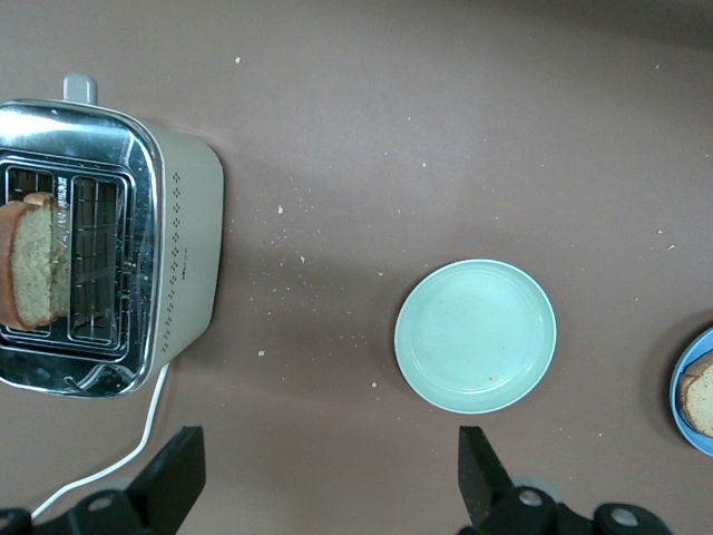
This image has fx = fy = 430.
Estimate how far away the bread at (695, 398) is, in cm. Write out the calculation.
Actual span ≈ 8.7 cm
Edges: (695, 361), (695, 429)
Span in the image = 429 - 361 = 68 px
Depth = focal length * actual span / span in the image = 430 * 8.7 / 68 = 55.0 cm
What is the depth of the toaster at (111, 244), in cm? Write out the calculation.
Actual span ≈ 24.2 cm
Edges: (111, 110), (111, 397)
Span in the image = 397 - 110 = 287 px
Depth = focal length * actual span / span in the image = 430 * 24.2 / 287 = 36.3 cm
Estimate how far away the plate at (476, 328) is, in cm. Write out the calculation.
Actual span ≈ 20.0 cm
Edges: (394, 336), (555, 336)
Span in the image = 555 - 394 = 161 px
Depth = focal length * actual span / span in the image = 430 * 20.0 / 161 = 53.4 cm
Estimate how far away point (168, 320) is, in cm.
39.8
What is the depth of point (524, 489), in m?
0.109
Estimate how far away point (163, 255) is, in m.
0.365
